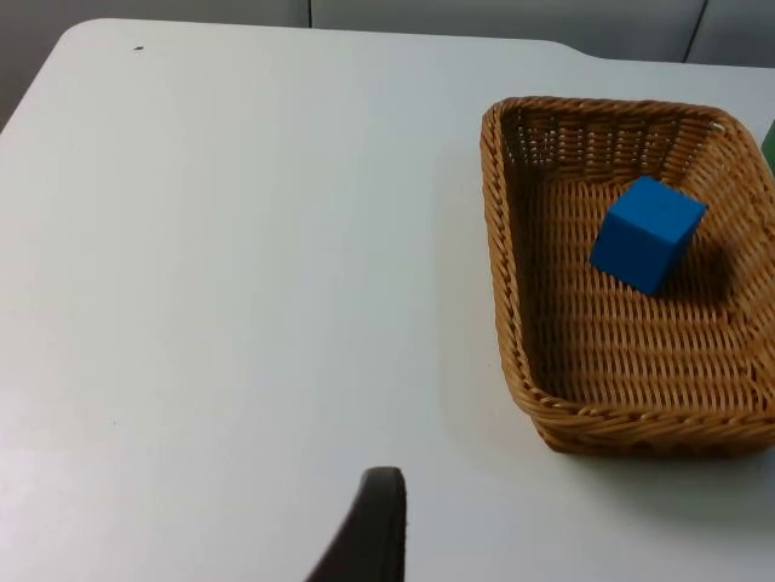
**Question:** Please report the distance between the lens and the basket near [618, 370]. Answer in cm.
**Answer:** about 47.7 cm

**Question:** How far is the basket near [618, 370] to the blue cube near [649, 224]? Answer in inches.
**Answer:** about 3.9 in

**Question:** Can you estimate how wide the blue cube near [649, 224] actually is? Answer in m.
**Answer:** about 0.055 m

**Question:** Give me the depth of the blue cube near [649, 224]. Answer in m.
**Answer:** about 0.491 m

